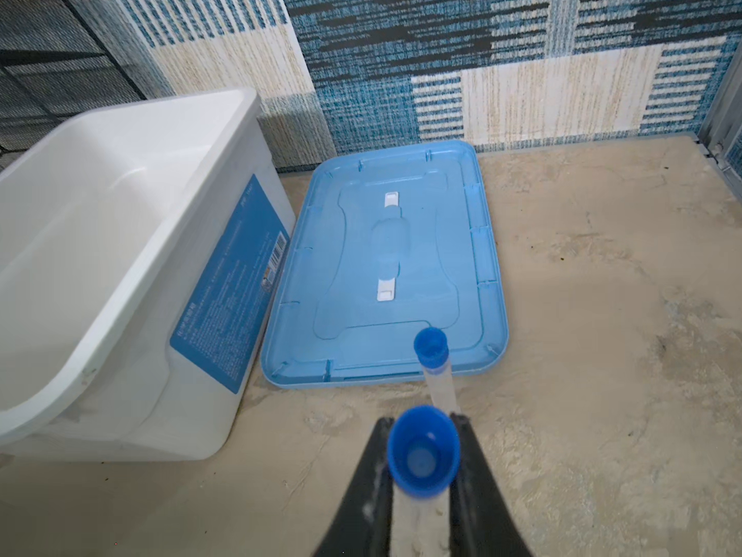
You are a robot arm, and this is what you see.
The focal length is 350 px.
**Are the gripper fingertips closer than 2.9 cm to the held tube at pixel (423,460)?
A: Yes
B: No**
A

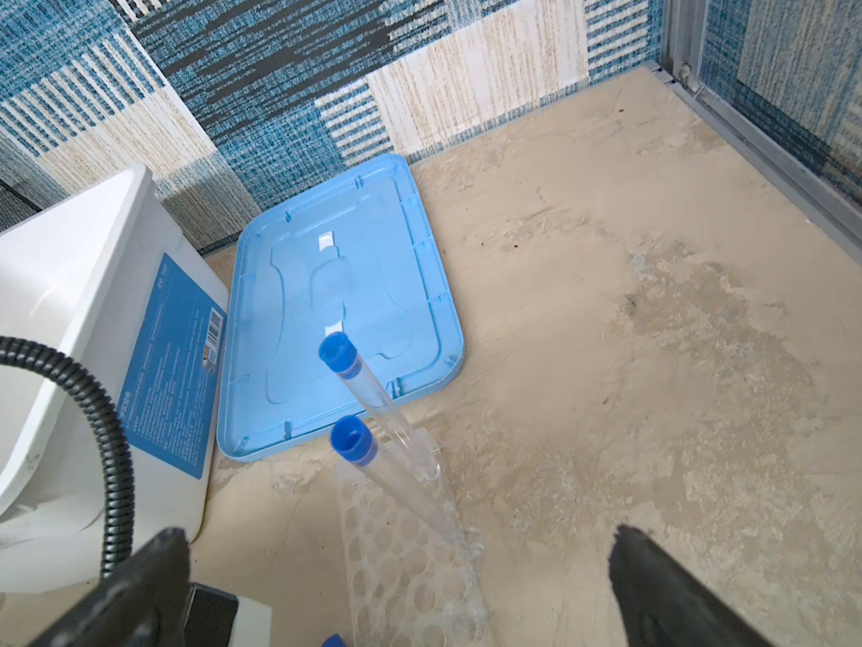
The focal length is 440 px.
**Are the gripper fingertips closer than 50 cm to the rack at pixel (411,572)?
A: Yes
B: No**
A

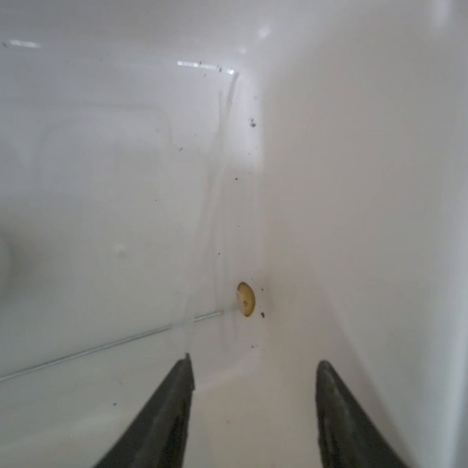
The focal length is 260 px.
**Are the gripper fingertips closer than 4 cm to the thin silvery rod at pixel (57,361)?
A: No
B: Yes**
A

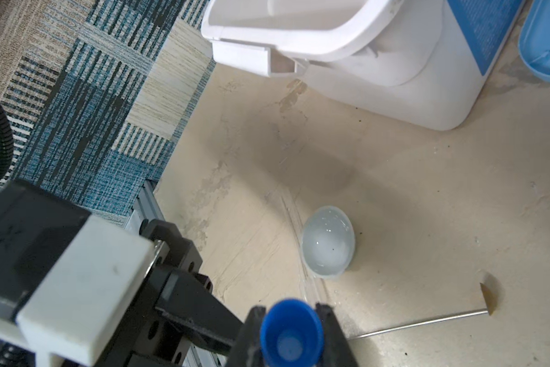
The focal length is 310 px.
**Are the gripper fingertips closer than 60 cm to the white dish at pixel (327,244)?
A: Yes
B: No**
A

